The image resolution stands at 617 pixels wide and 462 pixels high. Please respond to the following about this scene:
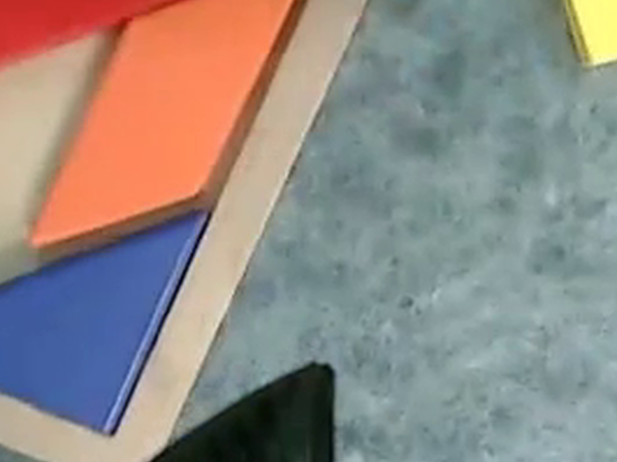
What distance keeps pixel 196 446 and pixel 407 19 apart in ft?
0.388

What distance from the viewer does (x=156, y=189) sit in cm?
20.0

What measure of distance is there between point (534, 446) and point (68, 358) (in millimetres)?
95

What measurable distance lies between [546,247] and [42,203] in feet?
0.327

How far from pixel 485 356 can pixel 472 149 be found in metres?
0.043

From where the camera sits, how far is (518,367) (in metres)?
0.213

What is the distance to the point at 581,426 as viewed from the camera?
214mm

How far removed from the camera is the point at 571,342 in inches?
8.33

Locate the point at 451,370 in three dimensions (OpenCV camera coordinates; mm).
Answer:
(29, 29, 214)

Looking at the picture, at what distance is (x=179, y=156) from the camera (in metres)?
0.199

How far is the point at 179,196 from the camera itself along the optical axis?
0.200 m

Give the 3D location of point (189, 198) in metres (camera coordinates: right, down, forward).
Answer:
(-0.023, -0.006, 0.203)

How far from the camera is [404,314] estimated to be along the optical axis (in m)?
0.212

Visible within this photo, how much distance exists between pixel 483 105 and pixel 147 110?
6.5cm

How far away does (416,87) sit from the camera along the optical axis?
0.205 m

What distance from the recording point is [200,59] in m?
0.196

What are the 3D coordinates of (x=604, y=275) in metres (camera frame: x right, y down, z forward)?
(0.060, 0.009, 0.209)

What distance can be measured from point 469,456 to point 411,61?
8.2cm
